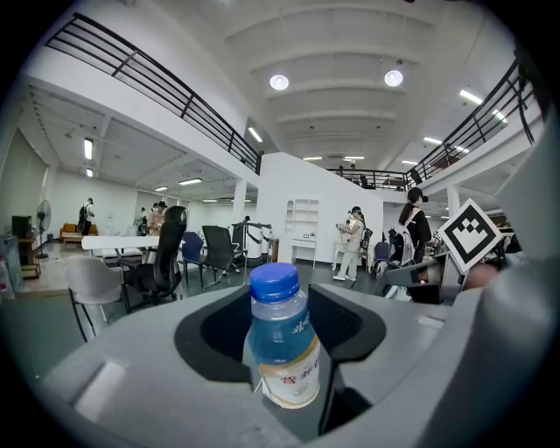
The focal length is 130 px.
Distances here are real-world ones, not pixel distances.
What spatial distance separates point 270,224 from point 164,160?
12.104ft

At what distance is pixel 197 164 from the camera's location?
3228 millimetres

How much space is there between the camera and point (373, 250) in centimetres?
307.1

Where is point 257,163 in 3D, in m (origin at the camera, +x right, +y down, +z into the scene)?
(-0.814, -2.203, 4.782)

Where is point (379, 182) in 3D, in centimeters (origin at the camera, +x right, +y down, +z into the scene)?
(458.0, -175.3, 507.4)

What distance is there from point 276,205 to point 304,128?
480.2cm

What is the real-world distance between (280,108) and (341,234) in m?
5.836

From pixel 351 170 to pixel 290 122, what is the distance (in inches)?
147.03

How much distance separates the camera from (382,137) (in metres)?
5.290

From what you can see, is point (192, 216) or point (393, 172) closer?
point (393, 172)

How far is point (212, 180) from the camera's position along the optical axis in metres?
4.668

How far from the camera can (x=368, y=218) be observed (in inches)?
133.77

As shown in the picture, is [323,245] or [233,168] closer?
[233,168]

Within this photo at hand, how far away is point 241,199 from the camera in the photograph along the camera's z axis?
3.804 meters

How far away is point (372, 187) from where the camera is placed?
498.6cm

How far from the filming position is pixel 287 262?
3.551 m

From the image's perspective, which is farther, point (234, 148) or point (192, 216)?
point (192, 216)

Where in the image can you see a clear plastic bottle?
(282, 350)
